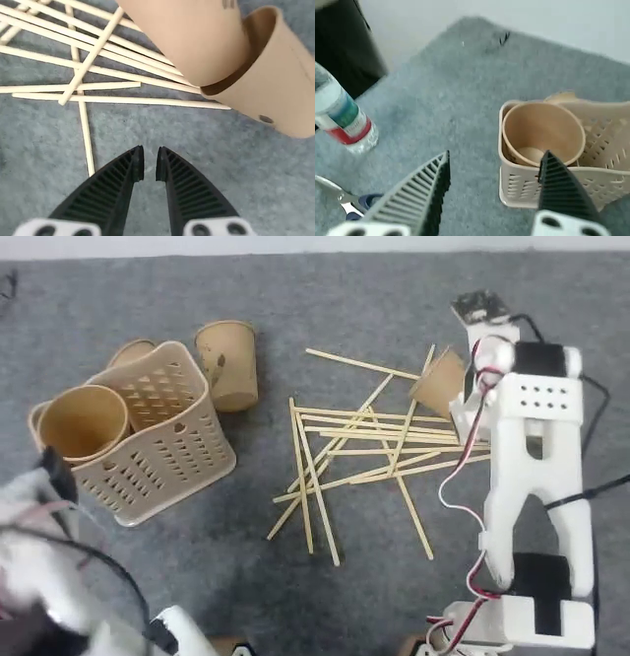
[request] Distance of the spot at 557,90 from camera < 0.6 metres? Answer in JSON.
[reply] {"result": true}
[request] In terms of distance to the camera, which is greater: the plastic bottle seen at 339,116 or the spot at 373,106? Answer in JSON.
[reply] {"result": "spot at 373,106"}
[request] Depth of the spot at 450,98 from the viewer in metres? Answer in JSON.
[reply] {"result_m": 0.440}
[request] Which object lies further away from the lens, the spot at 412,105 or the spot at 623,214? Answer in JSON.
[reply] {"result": "spot at 412,105"}
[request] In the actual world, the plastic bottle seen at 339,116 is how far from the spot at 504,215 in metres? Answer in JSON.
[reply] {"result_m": 0.279}
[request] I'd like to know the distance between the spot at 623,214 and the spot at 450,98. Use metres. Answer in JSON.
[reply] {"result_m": 0.329}
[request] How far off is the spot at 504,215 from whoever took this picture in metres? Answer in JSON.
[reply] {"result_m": 0.307}
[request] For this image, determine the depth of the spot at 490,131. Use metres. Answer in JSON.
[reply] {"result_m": 0.390}
